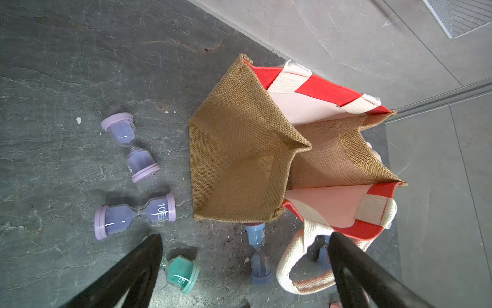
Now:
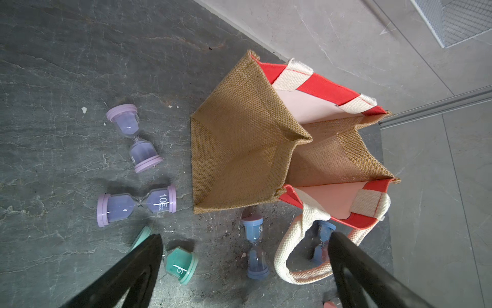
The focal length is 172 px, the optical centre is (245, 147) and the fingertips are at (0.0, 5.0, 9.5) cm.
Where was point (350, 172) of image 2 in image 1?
[354, 175]
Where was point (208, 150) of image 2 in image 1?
[207, 155]
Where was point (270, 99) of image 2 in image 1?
[265, 104]
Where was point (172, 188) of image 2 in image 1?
[171, 197]
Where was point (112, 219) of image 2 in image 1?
[111, 231]
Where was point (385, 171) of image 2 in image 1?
[391, 174]
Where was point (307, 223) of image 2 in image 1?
[309, 240]
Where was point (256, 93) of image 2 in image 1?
[251, 99]
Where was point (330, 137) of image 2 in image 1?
[332, 140]
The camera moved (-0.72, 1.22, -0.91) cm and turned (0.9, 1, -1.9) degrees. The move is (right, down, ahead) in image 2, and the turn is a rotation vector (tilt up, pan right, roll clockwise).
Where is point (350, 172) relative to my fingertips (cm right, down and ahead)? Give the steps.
Match in image 1: (354, 175)
Lens distortion: small
Without the rotation = (354, 175) rotated by (-0.9, -1, 1.9) degrees = (349, 181)
Disparity in y = 181 - 172 = 9 px, too small to triangulate
Depth by eye: about 26.2 cm
Right of the camera: about 16.1 cm
Down from the camera: about 3.5 cm
Offset = (right, down, depth) - fingertips = (16.1, 3.5, 26.2) - (0.0, 5.0, 9.5) = (16.1, -1.5, 16.7) cm
Between the fingers? no
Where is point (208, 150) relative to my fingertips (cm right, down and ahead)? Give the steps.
Match in image 1: (207, 155)
Lens distortion: small
Without the rotation = (207, 155) rotated by (-0.9, -1, 1.9) degrees = (204, 156)
Disparity in y = 156 - 150 = 6 px, too small to triangulate
Depth by eye: about 31.9 cm
Right of the camera: about -6.7 cm
Down from the camera: about 0.5 cm
Offset = (right, down, depth) - fingertips = (-6.7, 0.5, 31.9) - (0.0, 5.0, 9.5) = (-6.7, -4.5, 22.4) cm
Between the fingers? no
